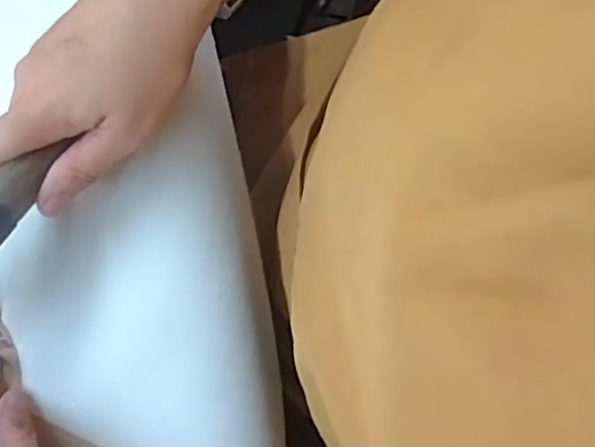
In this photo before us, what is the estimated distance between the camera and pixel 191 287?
1.111 ft

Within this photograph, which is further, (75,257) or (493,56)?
(75,257)

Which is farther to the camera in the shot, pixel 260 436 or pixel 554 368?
pixel 260 436

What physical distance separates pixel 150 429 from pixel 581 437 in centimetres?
20.7

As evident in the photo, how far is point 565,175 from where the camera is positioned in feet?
0.543

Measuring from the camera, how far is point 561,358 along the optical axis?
17.9 cm

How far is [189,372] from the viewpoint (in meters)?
0.330

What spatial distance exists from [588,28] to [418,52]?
70 mm

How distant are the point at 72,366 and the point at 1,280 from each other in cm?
5.9

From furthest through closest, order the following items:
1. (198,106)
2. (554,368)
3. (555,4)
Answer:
1. (198,106)
2. (554,368)
3. (555,4)

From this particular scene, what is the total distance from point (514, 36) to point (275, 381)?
234 millimetres

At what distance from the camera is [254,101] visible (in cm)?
48.4

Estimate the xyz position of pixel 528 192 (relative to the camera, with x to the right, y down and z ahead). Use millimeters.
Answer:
(55, -8, 174)

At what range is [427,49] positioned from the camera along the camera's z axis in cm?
21.0

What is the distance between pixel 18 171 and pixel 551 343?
0.722ft

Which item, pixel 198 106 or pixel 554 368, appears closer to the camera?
pixel 554 368

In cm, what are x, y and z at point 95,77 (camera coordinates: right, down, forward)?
(-8.9, -6.4, 26.1)

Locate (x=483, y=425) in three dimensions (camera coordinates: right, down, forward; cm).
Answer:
(4.9, 5.6, 19.4)

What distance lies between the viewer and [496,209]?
0.597 feet

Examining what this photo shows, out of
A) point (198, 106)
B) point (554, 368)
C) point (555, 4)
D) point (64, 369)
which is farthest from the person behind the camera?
point (198, 106)

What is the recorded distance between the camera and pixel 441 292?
0.201 meters

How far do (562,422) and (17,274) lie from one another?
0.251m

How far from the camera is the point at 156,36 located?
0.264 metres
